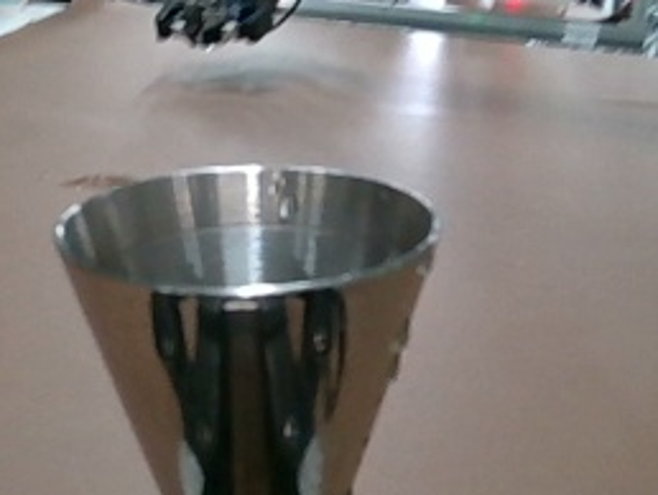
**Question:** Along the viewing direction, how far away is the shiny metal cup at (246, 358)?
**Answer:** 10.3cm

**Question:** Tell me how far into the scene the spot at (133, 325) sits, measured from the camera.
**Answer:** 10.5cm

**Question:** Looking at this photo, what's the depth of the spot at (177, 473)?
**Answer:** 11.7cm

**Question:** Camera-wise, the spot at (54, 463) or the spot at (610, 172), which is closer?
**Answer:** The spot at (54, 463)

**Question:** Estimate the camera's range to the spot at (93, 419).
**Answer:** 39.7cm

